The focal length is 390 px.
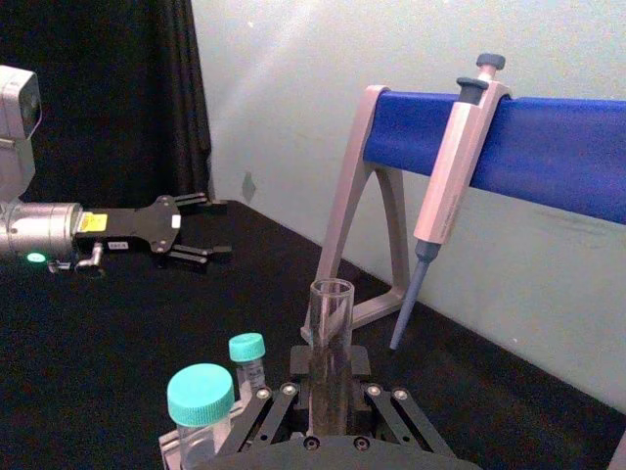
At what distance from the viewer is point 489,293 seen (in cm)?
43.5

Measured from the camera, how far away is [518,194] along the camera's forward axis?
262 mm

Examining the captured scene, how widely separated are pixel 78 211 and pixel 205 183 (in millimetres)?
648

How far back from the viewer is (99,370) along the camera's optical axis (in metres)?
0.384

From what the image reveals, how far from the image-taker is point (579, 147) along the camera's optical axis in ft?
0.769

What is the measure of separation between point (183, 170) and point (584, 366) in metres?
0.885

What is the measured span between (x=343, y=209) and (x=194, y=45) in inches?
28.55

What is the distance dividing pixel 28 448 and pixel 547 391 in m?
0.455

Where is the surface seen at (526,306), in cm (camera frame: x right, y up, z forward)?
(22.8, -7.6, 40.4)

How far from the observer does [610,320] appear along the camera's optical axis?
0.343 metres

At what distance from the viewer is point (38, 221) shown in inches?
14.10

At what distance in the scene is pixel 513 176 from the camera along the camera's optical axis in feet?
0.870

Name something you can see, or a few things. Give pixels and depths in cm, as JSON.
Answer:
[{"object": "test tube", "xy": [332, 324], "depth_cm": 13.9}]

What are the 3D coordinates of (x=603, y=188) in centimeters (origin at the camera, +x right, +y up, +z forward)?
(17.1, 2.7, 22.4)

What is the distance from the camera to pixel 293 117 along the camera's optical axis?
2.208ft

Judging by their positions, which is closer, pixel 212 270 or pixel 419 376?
pixel 419 376

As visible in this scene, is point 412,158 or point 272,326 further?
point 272,326
